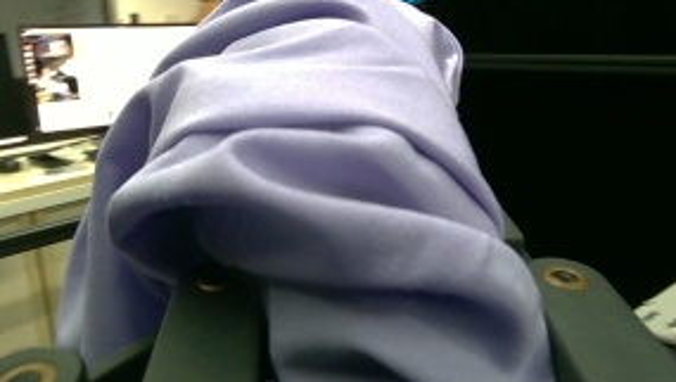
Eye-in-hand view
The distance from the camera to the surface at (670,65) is 1.1 m.
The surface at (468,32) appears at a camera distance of 1.5 m.
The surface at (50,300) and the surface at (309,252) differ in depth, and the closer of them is the surface at (309,252).
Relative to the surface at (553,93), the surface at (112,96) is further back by 0.4 m.
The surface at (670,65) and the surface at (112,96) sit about 1.6 m from each other.
